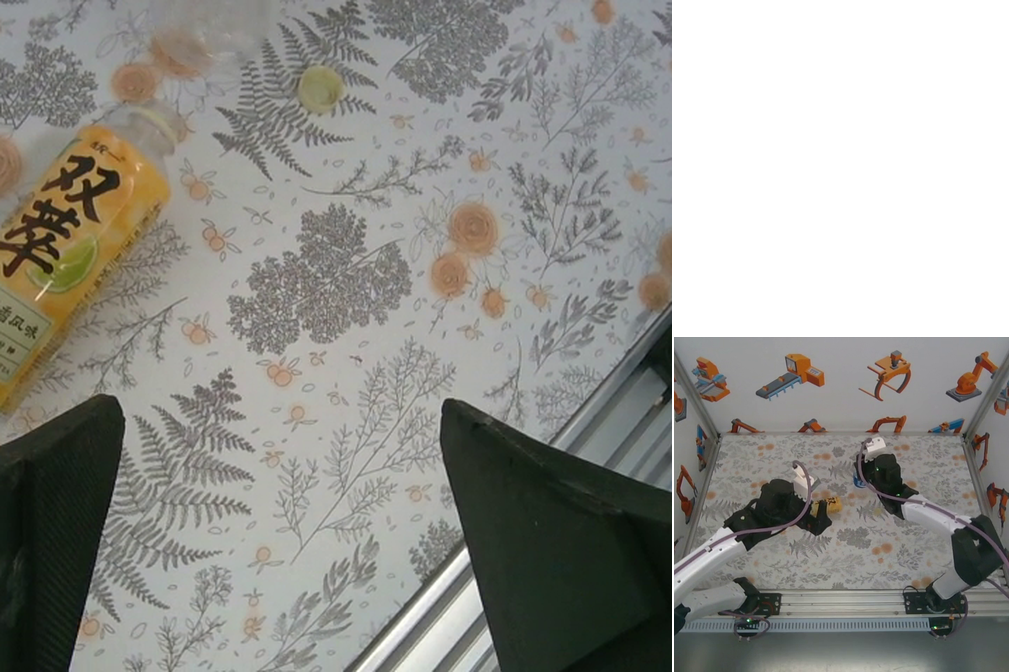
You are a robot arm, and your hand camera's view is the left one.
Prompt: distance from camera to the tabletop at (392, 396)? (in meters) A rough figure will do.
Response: 0.37

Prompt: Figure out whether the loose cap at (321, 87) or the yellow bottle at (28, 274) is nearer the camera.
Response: yellow bottle

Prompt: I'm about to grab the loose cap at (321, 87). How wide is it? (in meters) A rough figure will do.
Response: 0.03

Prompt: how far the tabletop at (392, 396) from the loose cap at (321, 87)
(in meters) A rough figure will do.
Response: 0.22

